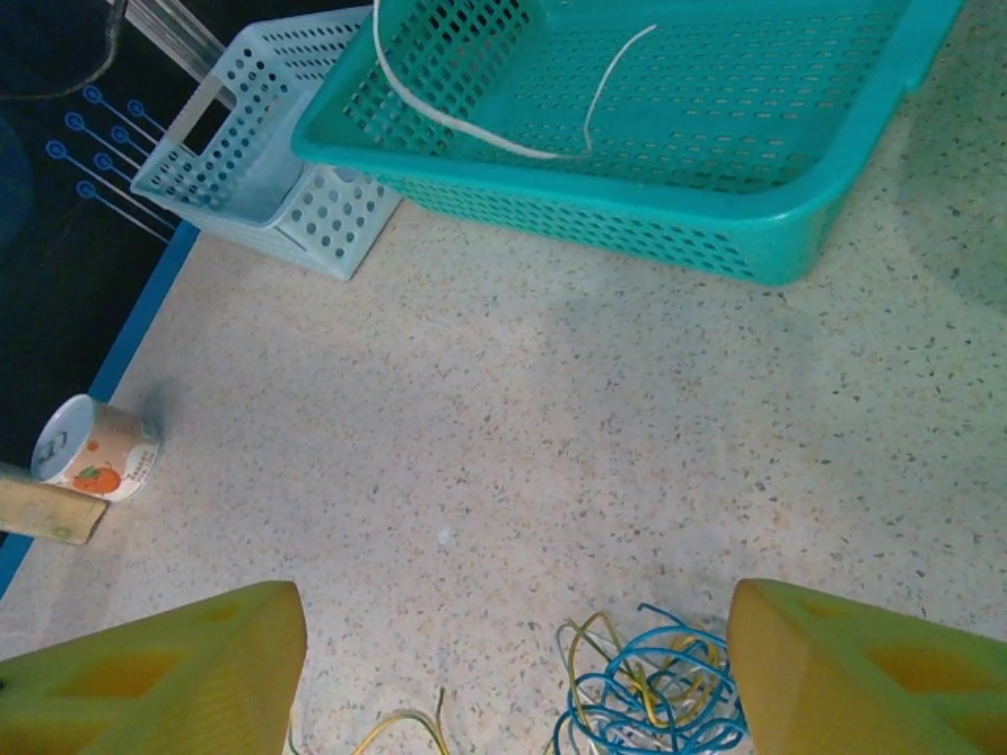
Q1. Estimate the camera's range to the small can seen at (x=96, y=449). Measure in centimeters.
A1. 47.4 cm

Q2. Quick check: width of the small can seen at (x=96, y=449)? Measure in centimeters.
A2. 9.3 cm

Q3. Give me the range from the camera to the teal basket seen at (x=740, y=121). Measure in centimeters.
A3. 35.0 cm

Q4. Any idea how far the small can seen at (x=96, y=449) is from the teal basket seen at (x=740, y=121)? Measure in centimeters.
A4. 51.0 cm

